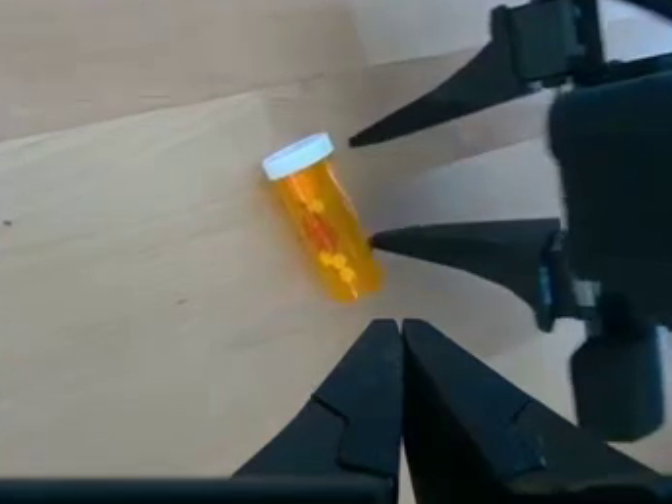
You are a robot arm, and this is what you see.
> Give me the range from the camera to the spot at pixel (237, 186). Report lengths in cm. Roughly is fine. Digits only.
24
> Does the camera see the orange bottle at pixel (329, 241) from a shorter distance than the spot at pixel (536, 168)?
yes
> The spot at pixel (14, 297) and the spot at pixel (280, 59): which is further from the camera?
spot at pixel (280, 59)
